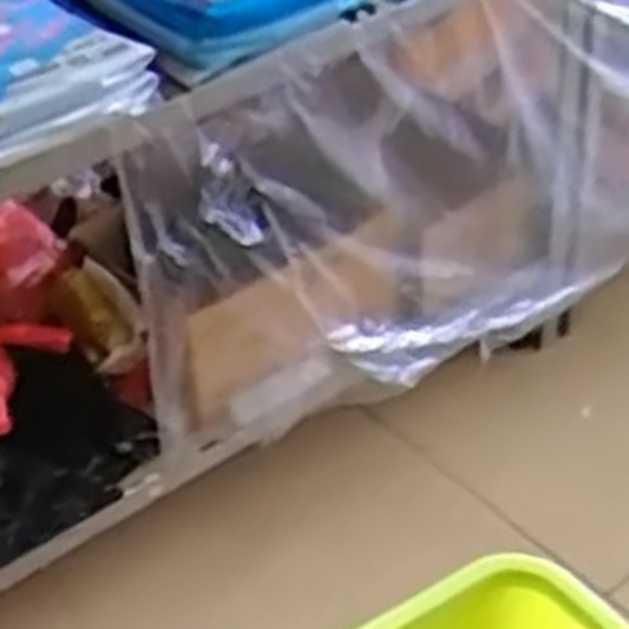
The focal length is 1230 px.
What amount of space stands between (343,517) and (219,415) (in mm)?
345

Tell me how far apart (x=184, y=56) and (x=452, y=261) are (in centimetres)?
64.2

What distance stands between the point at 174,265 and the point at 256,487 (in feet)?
2.313

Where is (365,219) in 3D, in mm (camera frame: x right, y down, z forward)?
(78, -144, 1886)

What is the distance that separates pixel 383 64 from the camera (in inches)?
66.85

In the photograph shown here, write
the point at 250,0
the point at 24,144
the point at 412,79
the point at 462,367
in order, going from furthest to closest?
the point at 462,367 > the point at 412,79 > the point at 250,0 > the point at 24,144

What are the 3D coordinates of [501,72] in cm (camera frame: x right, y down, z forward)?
(31.2, -40.4, 208.4)

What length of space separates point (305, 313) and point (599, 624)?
0.897 metres

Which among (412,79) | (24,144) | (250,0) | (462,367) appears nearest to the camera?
(24,144)

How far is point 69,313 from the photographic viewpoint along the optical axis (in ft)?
6.020

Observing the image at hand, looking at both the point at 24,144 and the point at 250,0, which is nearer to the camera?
the point at 24,144

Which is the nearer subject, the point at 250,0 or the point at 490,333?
the point at 250,0

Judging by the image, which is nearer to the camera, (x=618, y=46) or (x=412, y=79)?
(x=412, y=79)

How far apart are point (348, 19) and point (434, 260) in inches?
19.17

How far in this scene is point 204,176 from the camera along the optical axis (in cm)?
159.1

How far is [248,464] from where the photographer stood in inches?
87.26

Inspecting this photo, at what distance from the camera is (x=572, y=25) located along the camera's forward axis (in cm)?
204.4

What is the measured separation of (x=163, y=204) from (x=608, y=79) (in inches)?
38.68

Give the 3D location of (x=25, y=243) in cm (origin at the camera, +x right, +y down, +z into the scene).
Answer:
(-45.9, -11.2, 196.4)

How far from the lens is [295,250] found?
1.735 metres

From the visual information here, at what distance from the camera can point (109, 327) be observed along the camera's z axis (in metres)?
1.852

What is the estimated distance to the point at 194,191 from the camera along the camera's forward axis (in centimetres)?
160.6

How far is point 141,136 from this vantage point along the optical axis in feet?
4.917
